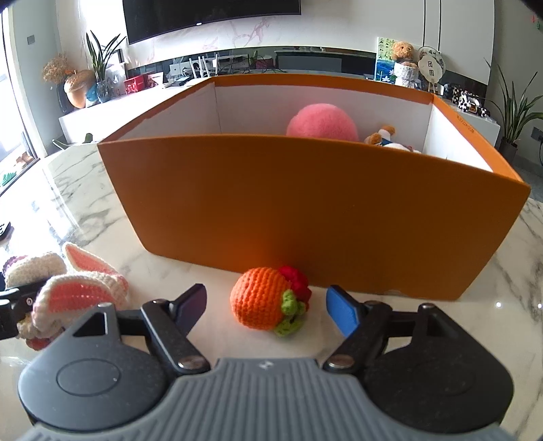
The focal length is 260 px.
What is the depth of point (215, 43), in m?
1.290
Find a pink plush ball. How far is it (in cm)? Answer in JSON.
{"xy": [326, 121], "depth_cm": 25.0}
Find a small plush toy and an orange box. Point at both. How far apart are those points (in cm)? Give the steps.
Small plush toy: pixel (268, 299), depth: about 14.6 cm
Orange box: pixel (212, 187), depth: about 15.1 cm
Difference in the image plane: about 7.5 cm
Depth difference = 15.1 - 14.6 = 0.5 cm
Distance = sqrt(difference in the image plane^2 + depth difference^2) = sqrt(7.5^2 + 0.5^2) = 7.5 cm
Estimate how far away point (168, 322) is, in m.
0.076
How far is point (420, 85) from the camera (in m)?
1.038
